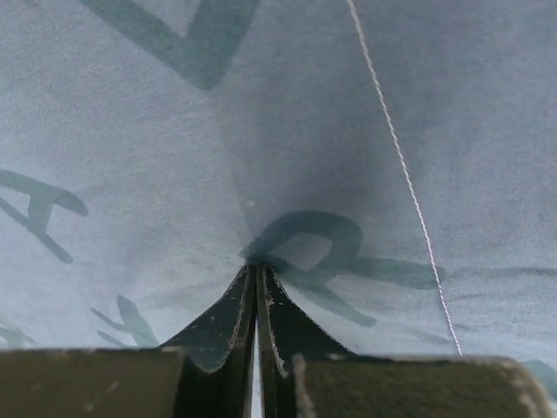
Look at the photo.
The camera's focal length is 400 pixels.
- Measure how far the mat at (143,119) and pixel (82,272) are from each other. A rough figure will do. Use a full sentence.
- Going straight from the mat at (143,119) to pixel (82,272) covers 104mm.
- Going by depth from the camera, is pixel (353,306) the nearer one relative to pixel (7,47)?
- No
- If you stretched a string from pixel (227,192) straight to pixel (7,47), how long would it be? A rough figure will do. Use a full sentence.
- distance from pixel (227,192) to pixel (7,47) is roughly 70mm
- Checking: how far is the mat at (143,119) from my camera right now? A rough figure will do. Use a full sentence.
- The z-distance from the camera to the mat at (143,119) is 110mm.
- Let me know the depth of pixel (443,294). A rough figure will do. Use a full sentence.
- Pixel (443,294) lies at roughly 126mm from the camera.
